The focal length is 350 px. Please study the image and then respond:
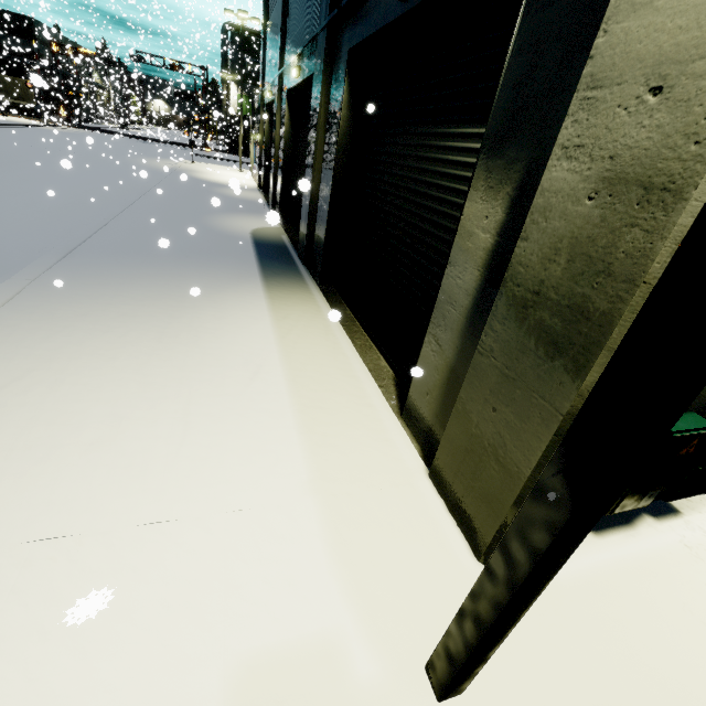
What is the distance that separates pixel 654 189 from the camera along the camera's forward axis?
5.54 feet

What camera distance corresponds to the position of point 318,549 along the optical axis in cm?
276

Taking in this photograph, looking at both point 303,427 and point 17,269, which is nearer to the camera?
point 303,427

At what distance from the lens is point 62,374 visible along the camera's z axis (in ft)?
13.1

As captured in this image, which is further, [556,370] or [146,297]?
[146,297]

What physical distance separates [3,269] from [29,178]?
1150cm

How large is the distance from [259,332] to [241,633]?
411 centimetres

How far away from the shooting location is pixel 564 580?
9.41 ft

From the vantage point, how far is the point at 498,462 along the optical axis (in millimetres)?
2674

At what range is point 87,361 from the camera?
14.0 ft

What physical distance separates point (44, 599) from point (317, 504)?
1.85 metres

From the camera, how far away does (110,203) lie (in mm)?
12922

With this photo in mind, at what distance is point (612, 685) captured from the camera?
2.29 metres

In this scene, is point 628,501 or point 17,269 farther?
point 17,269

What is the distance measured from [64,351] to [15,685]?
3596 millimetres

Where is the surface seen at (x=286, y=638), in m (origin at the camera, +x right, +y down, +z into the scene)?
(-0.42, 1.80, 2.23)

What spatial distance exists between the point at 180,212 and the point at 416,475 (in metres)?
12.7

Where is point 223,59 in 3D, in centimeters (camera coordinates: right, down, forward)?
(-1890, -4286, 5147)

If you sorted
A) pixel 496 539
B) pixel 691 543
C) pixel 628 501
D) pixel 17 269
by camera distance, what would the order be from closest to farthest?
pixel 496 539 → pixel 628 501 → pixel 691 543 → pixel 17 269

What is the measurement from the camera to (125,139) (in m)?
44.1

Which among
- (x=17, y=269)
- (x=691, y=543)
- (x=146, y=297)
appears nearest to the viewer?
(x=691, y=543)

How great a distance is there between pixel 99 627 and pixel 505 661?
2.56 m

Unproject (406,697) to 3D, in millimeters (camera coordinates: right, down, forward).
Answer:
(314, 2022, 2070)
